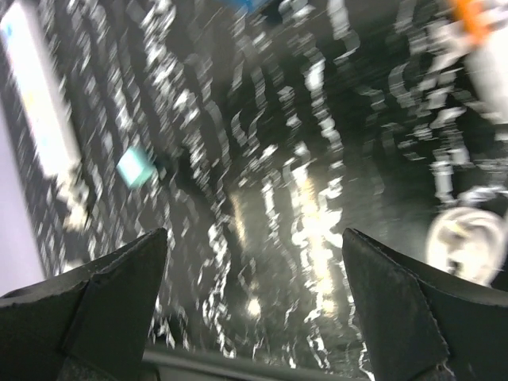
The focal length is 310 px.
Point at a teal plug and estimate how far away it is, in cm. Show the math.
Location: (135, 167)
Endpoints: (125, 153), (145, 182)
Apparent span = √((145 - 125)² + (182 - 153)²) = 35 px
True span ≈ 5.2 cm
Depth = focal length × true span / apparent span = 310 × 5.2 / 35 = 46.1 cm
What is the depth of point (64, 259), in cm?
66.2
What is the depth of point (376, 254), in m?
0.105
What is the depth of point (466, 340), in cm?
6.0
